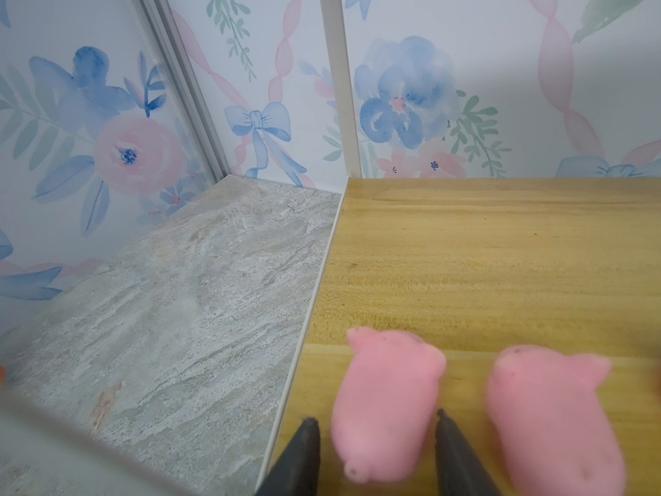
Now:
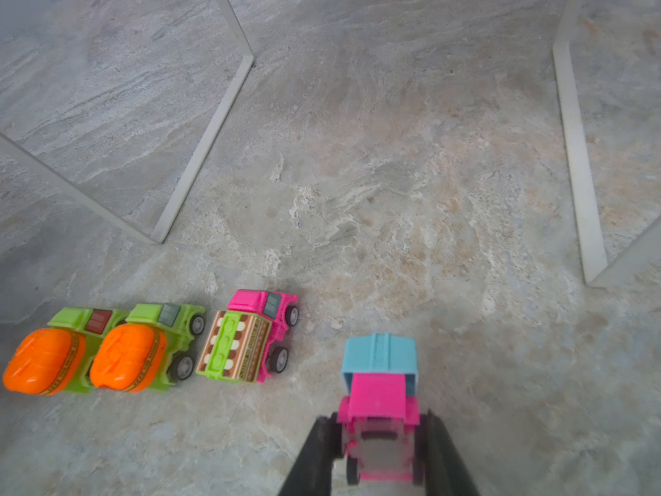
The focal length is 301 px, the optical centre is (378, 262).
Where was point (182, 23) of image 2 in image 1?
[290, 269]
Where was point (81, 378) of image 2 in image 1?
out of view
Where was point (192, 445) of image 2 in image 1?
out of view
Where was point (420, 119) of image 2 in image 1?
hidden
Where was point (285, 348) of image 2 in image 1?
out of view
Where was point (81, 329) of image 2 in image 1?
out of view
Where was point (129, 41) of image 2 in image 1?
[238, 284]
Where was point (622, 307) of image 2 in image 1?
out of view
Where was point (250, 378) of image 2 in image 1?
out of view
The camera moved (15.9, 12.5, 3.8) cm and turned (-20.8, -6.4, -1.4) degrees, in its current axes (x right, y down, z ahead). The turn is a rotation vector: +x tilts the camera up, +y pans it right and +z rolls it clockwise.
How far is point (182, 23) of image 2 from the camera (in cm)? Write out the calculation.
Same point in image 1: (290, 269)
Lens distortion: small, but non-square pixels can throw off triangulation
Depth ~ 35.5 cm
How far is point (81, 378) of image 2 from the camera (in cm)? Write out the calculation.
Same point in image 1: out of view, so can't triangulate
Depth ~ 16.2 cm
